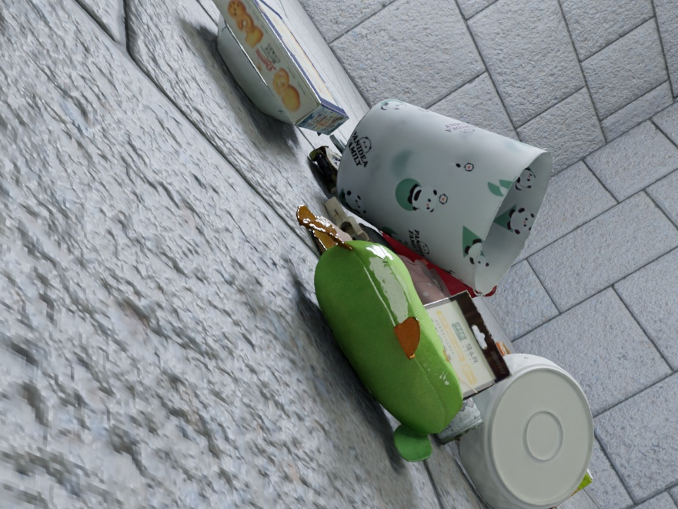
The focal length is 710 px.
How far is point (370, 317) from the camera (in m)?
0.601
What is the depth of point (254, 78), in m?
0.967
